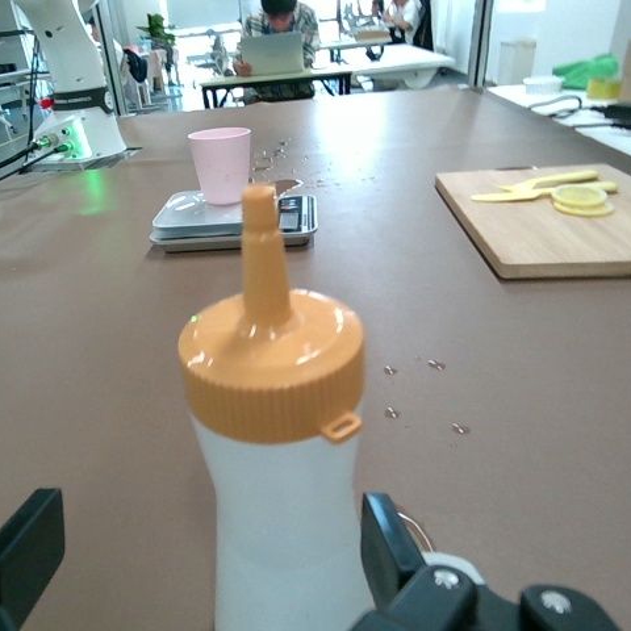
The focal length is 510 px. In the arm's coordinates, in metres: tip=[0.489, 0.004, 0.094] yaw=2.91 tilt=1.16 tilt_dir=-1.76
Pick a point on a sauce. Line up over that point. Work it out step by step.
Sauce: at (272, 381)
Where the gripper would land: (216, 502)
Gap right in the picture: about 0.023 m
Gap up in the picture: about -0.013 m, after correcting for the viewing angle (in raw pixels, the point is above the landing spot)
Picture right, in the arm's axes = (cos(yaw), sin(yaw)) = (cos(2.91), sin(2.91)) = (-0.973, 0.230)
Picture up, in the arm's axes = (-sin(yaw), cos(yaw)) = (-0.230, -0.973)
Move = gap right * picture right + gap up * picture up = 0.023 * (-0.973, 0.230) + (-0.013) * (-0.230, -0.973) = (-0.019, 0.018) m
Goal = tip + move = (0.489, 0.004) + (-0.019, 0.018) = (0.470, 0.022) m
Distance to move = sqrt((-0.019)^2 + 0.018^2) = 0.026 m
Lined up before the move (within 0.02 m)? 0.026 >= 0.02, so no
